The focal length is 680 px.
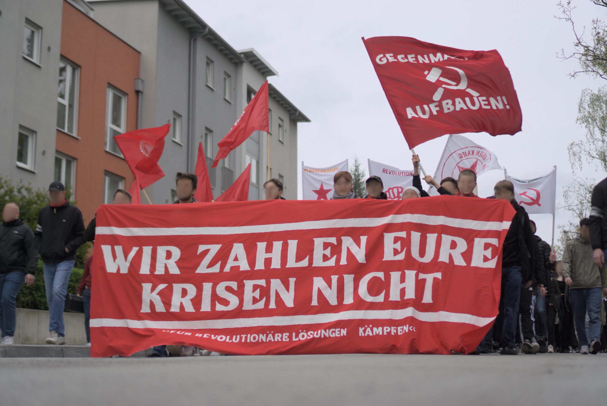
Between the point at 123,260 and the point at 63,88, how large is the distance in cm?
1542

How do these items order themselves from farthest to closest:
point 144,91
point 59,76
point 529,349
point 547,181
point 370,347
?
point 144,91 → point 59,76 → point 547,181 → point 529,349 → point 370,347

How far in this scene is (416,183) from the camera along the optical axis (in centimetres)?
805

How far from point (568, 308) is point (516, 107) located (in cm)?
487

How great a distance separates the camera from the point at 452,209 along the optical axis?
6.88m

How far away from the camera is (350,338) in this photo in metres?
6.35

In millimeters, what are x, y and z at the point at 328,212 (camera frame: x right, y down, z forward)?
(253, 93, 6957)

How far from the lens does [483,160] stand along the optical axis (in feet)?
45.1

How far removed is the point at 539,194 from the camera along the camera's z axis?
1480 cm

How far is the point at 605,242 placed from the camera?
6.65m

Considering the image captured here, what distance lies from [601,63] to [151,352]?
15.4 meters

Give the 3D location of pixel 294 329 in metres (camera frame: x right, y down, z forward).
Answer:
(-0.09, 1.21, 6.46)

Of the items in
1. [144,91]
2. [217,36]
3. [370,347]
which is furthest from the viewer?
[217,36]

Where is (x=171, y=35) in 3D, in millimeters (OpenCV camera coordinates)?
(-5243, -6674, 26875)

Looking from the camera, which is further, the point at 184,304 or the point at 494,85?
the point at 494,85

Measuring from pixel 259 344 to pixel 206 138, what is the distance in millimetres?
23902

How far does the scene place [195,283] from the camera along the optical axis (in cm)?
684

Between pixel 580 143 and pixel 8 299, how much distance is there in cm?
3247

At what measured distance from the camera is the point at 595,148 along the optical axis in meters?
34.3

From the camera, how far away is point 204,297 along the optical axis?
267 inches

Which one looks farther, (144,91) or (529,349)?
(144,91)

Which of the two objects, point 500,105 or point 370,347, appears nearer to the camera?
point 370,347

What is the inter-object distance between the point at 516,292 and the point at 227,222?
313 centimetres
